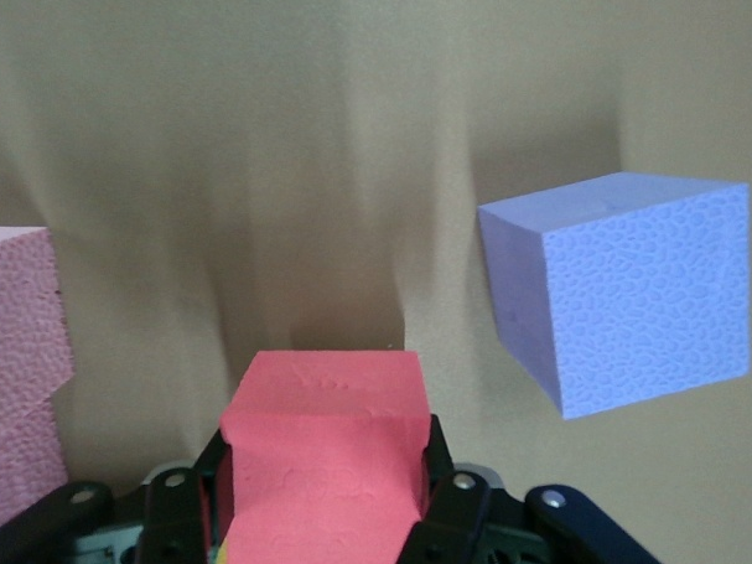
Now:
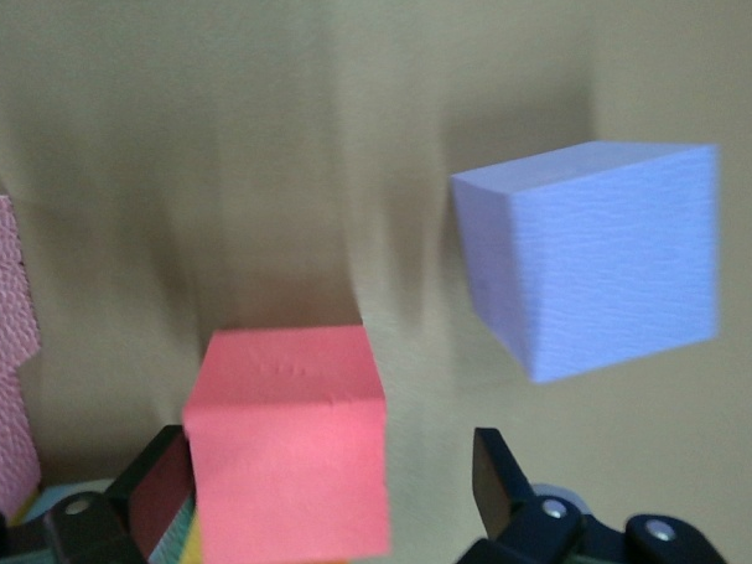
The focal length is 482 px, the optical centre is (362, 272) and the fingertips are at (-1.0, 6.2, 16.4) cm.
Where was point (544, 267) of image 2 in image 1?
[575, 304]
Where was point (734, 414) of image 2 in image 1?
out of view
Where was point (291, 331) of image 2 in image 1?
[336, 351]
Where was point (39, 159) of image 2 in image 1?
[77, 191]
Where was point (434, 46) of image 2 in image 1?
[461, 80]
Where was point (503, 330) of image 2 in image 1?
[530, 362]
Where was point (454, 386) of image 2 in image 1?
[479, 414]
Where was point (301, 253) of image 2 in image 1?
[330, 282]
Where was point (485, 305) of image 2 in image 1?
[511, 336]
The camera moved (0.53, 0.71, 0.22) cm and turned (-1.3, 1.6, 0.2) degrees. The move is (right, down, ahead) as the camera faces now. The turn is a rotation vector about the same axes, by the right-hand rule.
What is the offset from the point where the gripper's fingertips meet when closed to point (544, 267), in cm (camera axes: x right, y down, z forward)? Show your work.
Same point in image 1: (575, 304)
Lens distortion: small
With the camera's turn undone = (575, 304) rotated by (1.3, -1.6, -0.2) degrees = (559, 292)
Parallax in y = 292 - 267 = 25 px
Pixels from centre = 292 - 272 = 20 px
Depth = (focal length × move down - pixels from centre × move ahead) / parallax = (482 × 0.71 - 20 × 0.22) / 25 = (342.22 - 4.4) / 25 = 337.82 / 25 = 13.5 cm
Right of the camera = (x - centre x) × depth / focal length = (544 - 362) × 13.5 / 482 = 5.1 cm
Down from the camera = (y - centre y) × depth / focal length = (267 - 272) × 13.5 / 482 = -0.1 cm
Offset = (right, down, depth) - fingertips = (5.1, -0.1, 13.5) - (-1.0, 6.2, 16.4) = (6.1, -6.3, -2.9) cm
Between the fingers? no
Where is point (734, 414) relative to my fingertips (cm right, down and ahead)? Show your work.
Same point in image 1: out of view, so can't triangulate
Depth by eye ≈ 23.2 cm
Right of the camera ≈ 18.1 cm
Down from the camera ≈ 6.9 cm
Offset = (right, down, depth) - fingertips = (18.1, 6.9, 23.2) - (-1.0, 6.2, 16.4) = (19.1, 0.7, 6.8) cm
Between the fingers? no
